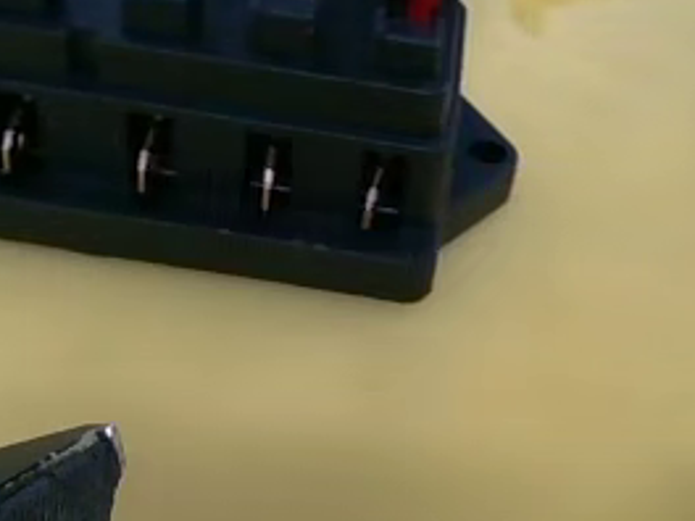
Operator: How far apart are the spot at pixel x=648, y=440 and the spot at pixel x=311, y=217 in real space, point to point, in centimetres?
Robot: ~5.6 centimetres.
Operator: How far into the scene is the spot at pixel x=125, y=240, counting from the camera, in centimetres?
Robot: ~15.1 centimetres.
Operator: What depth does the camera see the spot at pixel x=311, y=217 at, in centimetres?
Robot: ~14.9 centimetres.
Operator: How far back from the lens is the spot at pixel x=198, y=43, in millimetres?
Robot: ~141 millimetres.
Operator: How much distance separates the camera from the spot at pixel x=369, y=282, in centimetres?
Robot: ~15.0 centimetres.
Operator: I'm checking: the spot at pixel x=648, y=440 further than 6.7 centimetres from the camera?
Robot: Yes.
